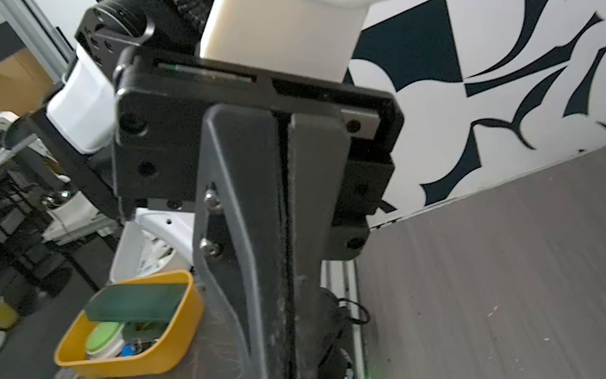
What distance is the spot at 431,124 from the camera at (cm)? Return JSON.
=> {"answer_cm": 70.1}
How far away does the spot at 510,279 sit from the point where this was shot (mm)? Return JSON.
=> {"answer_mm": 537}
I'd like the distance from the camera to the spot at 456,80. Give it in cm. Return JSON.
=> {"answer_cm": 65.8}
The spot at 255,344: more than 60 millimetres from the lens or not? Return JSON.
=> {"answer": true}
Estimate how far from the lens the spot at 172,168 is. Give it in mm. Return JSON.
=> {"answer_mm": 150}
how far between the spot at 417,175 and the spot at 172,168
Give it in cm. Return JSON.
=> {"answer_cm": 65.8}
